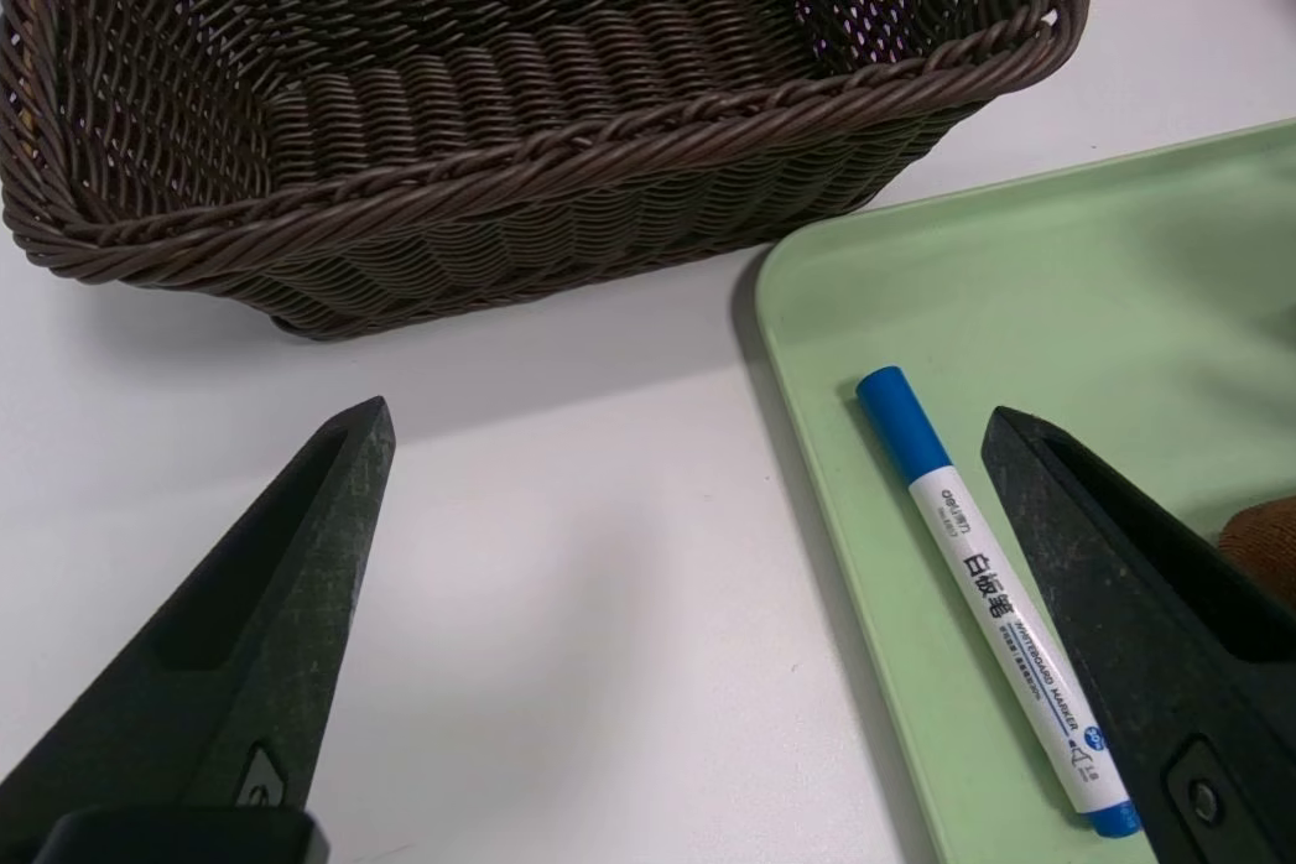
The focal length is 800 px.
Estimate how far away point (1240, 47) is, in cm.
32.9
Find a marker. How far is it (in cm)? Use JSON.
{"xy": [985, 593], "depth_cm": 22.8}
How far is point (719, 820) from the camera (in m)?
0.224
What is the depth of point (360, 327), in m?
0.290
